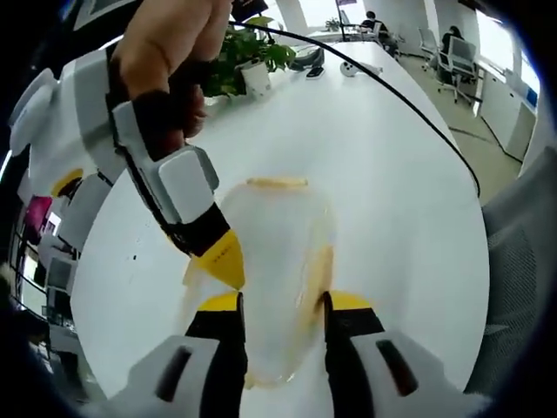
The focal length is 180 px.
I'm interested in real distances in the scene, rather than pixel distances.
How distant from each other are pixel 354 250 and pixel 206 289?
0.626 ft

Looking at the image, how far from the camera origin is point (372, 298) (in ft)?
0.511

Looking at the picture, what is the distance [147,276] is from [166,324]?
10.6 centimetres

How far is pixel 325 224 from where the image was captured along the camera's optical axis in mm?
218

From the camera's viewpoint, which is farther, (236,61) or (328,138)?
(236,61)

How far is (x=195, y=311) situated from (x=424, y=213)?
323 millimetres

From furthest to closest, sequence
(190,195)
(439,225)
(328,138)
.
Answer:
1. (328,138)
2. (439,225)
3. (190,195)

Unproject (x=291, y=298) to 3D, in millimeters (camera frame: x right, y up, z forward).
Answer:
(10, -96, 182)

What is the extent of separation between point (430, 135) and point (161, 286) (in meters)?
0.546

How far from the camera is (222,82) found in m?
0.428

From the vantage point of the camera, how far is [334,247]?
0.652 feet

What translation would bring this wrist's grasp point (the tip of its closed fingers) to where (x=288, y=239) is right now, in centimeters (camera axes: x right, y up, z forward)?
(1.0, 1.4, 9.7)

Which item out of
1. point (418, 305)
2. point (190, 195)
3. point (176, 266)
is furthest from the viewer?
point (176, 266)

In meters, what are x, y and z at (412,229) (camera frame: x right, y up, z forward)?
(0.155, -0.025, 0.178)

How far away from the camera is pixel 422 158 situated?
224 millimetres

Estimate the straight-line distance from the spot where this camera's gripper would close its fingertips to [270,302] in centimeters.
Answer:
8.2

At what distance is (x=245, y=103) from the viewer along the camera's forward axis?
50.7 centimetres

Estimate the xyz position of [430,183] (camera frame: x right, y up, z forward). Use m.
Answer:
(0.212, 0.036, 0.198)

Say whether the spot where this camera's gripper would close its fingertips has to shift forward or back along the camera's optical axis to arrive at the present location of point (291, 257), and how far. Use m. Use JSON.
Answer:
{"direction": "forward", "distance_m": 0.083}

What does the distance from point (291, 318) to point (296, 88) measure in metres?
0.572

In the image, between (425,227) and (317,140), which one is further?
(317,140)

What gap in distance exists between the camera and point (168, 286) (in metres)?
0.231

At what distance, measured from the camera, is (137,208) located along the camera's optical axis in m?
0.386

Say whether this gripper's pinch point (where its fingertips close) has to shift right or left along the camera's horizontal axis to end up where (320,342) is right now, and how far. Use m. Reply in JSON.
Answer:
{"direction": "right", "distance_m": 0.041}

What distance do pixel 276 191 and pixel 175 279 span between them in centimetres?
20.9

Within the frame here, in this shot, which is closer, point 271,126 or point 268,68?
point 271,126

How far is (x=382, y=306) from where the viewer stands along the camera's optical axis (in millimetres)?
148
